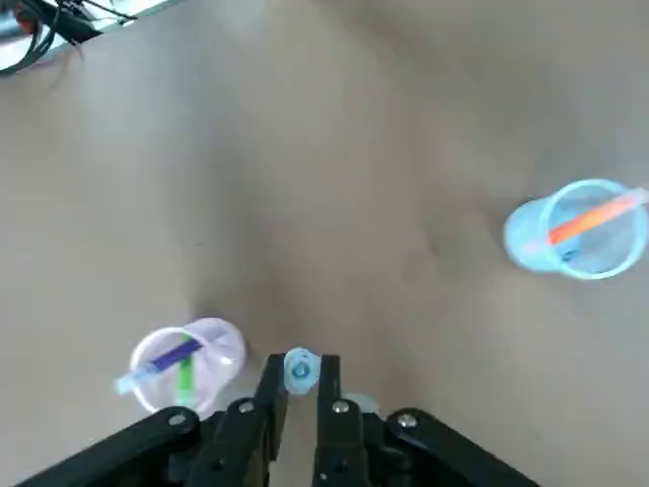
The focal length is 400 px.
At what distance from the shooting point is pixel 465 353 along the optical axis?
1.486 feet

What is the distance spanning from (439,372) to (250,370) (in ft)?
0.730

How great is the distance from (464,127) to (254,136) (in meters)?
0.253

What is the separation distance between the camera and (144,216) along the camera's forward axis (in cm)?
49.0

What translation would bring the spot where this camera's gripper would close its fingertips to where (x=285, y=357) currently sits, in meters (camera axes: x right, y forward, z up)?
(-0.007, -0.006, 0.009)

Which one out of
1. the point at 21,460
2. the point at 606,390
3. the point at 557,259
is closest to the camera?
the point at 557,259

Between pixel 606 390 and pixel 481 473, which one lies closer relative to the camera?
pixel 481 473

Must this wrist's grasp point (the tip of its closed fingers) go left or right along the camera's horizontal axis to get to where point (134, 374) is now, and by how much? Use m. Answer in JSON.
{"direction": "left", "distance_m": 0.184}

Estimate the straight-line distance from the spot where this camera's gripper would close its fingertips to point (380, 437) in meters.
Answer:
0.057

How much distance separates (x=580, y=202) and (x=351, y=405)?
0.383 m

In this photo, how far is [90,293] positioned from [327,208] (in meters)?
0.316

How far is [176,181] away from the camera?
48.9 centimetres

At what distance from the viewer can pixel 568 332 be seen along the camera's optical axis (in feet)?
1.460

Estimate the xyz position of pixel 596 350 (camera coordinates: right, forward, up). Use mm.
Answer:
(307, 442, -115)

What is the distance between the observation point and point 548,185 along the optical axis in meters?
0.453

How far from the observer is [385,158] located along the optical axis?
469 mm

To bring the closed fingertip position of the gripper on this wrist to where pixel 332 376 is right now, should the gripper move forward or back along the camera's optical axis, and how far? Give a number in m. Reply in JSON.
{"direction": "back", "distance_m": 0.026}

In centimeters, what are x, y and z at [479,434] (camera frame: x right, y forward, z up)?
(17.5, 44.8, -21.3)

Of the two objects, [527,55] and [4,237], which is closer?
[527,55]

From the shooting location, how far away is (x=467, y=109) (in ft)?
1.520

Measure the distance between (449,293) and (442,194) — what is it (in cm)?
11.7

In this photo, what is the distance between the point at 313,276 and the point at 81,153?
337 millimetres

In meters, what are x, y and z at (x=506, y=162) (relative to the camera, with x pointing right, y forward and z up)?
(0.211, 0.458, 0.101)

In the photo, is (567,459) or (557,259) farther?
(567,459)

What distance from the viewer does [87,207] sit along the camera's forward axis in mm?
496

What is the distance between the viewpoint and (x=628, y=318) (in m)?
0.441

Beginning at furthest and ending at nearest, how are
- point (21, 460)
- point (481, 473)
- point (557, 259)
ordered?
1. point (21, 460)
2. point (557, 259)
3. point (481, 473)
